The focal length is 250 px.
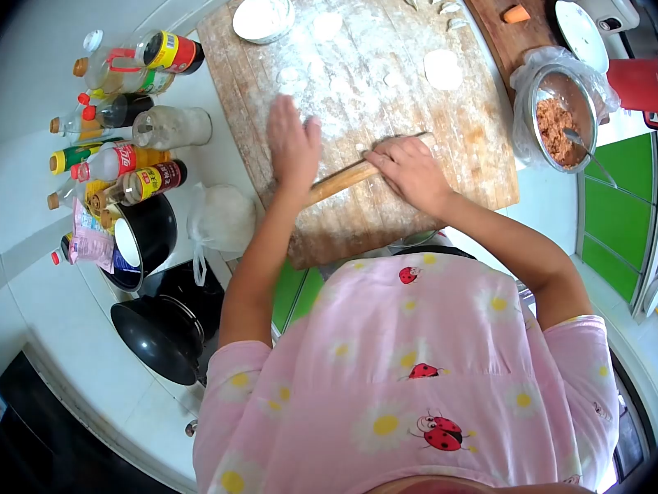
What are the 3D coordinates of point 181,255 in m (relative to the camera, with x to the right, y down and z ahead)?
(-0.378, 0.027, 0.569)

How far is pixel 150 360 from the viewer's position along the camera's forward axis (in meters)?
0.57

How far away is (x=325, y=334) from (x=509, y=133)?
45.9 cm

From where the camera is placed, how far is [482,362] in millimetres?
174

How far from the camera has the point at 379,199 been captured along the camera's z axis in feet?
1.42

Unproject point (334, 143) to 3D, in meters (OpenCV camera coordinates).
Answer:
(0.008, -0.173, 0.401)

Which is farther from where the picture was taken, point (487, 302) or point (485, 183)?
point (485, 183)

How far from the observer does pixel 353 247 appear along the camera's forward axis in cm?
47.8

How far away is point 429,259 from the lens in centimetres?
33.5

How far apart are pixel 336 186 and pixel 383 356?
0.912 ft

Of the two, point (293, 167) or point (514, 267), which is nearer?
point (514, 267)

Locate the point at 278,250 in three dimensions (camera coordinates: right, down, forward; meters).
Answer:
(-0.074, 0.005, 0.362)

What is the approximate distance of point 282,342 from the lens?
0.27 meters

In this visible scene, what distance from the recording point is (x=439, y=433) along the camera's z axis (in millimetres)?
134

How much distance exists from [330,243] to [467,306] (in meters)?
0.29

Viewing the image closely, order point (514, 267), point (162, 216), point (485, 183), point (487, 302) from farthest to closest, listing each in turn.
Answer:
point (162, 216)
point (485, 183)
point (514, 267)
point (487, 302)

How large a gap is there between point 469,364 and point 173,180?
0.56 m

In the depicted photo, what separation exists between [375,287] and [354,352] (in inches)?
3.86

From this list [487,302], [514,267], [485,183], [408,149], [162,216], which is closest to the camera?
[487,302]

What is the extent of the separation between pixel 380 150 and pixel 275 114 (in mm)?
184

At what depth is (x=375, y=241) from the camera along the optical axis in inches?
18.28

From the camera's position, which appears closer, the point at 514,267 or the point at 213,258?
the point at 514,267

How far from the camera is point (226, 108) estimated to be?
391mm
